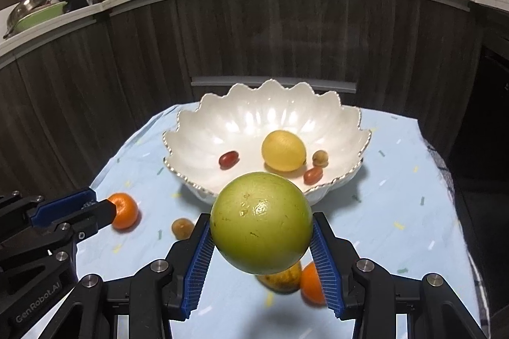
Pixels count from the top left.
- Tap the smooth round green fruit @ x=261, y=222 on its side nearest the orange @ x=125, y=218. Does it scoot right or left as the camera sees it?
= right
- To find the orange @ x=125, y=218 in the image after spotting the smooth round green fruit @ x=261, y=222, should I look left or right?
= left
